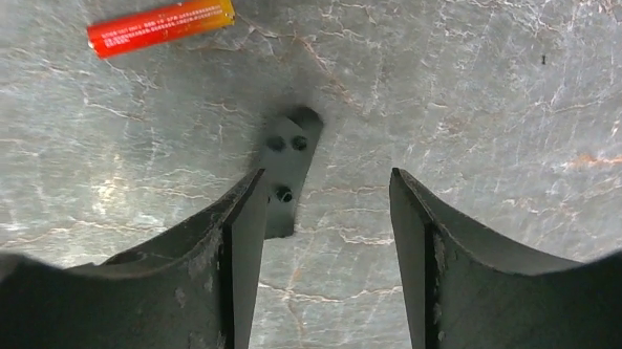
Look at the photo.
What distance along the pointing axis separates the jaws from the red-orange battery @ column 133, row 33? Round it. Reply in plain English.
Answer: Around 2 centimeters to go.
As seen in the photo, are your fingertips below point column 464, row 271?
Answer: No.
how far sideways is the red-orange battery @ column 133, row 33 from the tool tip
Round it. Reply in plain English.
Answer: About 6 centimeters to the left.
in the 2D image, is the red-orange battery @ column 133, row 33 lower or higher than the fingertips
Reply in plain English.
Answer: In the 2D image, the red-orange battery @ column 133, row 33 appears higher than the fingertips.
